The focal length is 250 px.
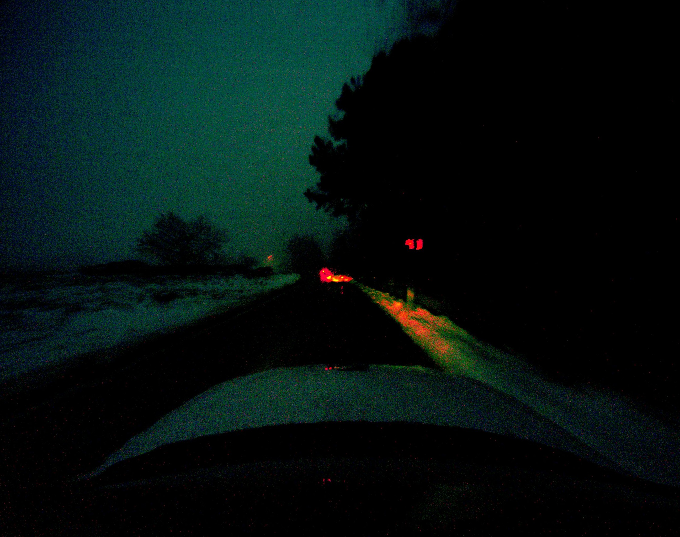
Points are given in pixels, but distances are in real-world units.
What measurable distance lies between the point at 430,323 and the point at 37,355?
8045 mm

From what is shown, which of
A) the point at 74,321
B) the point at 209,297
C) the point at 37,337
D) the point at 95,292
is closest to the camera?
the point at 37,337

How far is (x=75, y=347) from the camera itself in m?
4.96

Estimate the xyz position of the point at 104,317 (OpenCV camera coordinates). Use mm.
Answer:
(-7227, 1500, 7646)

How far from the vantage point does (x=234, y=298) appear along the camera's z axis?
12.3 metres

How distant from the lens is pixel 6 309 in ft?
27.5

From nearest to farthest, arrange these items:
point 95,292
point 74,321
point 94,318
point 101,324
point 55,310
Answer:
point 101,324, point 74,321, point 94,318, point 55,310, point 95,292

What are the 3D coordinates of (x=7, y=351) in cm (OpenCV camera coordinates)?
(-613, 151, 463)

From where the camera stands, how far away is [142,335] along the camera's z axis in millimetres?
5635

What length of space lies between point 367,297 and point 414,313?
5.54 m

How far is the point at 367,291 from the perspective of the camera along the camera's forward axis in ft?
53.7

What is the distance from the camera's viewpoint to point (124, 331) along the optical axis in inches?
234

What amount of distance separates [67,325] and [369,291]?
12707 millimetres

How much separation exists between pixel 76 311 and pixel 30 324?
75.4 inches

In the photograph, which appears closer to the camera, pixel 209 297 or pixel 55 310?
pixel 55 310

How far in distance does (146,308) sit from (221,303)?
2488 mm

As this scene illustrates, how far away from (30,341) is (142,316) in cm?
250

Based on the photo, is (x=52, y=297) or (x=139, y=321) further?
(x=52, y=297)

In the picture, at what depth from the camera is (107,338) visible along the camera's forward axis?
5.54 m

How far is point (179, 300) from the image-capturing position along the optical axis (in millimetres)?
10470

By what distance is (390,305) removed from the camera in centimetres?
963

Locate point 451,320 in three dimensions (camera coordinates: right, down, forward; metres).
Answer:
(2.77, 1.37, 6.63)
